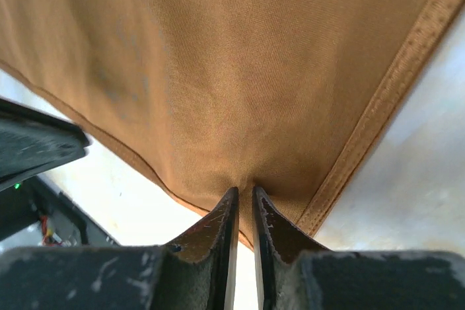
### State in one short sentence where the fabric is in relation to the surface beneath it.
The fabric is lying on top of the pale surface.

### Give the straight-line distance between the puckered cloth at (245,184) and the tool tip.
The straight-line distance between the gripper tips and the puckered cloth at (245,184) is 4 millimetres.

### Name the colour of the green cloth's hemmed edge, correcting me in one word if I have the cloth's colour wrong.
Brown

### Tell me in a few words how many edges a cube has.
Twelve edges

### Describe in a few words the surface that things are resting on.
A smooth, whitish surface

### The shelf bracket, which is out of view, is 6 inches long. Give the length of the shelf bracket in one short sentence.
The shelf bracket is 6 inches long.

